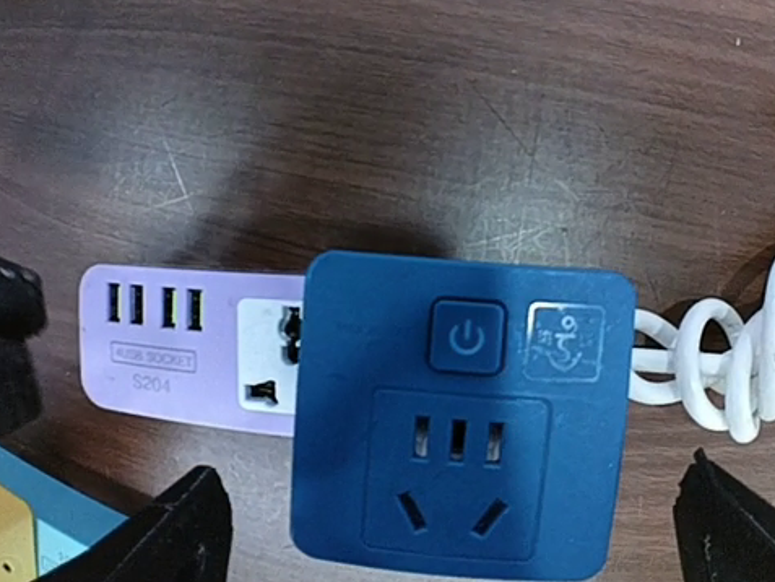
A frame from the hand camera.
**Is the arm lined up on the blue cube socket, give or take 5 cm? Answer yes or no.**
Yes

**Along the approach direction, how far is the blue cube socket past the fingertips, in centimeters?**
0.9

